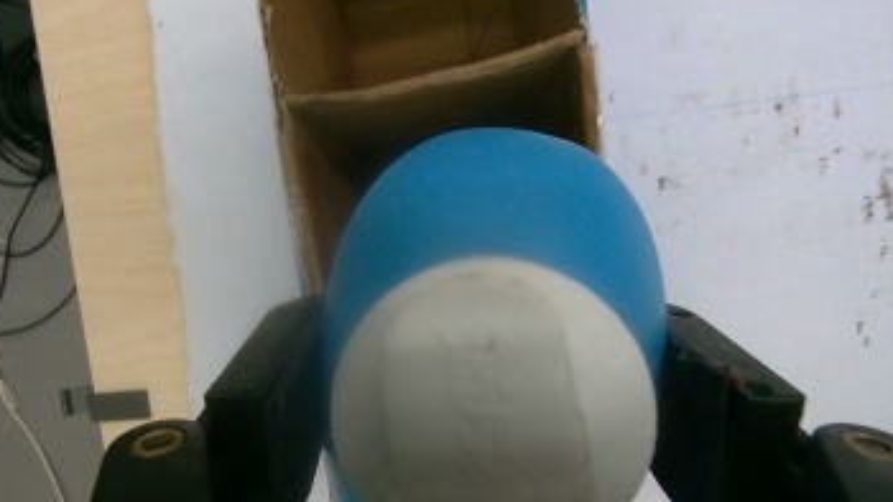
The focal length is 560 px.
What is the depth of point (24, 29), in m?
1.003
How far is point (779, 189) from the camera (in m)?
0.320
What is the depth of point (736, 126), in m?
0.319
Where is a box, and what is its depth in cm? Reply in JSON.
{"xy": [355, 36], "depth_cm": 32.8}
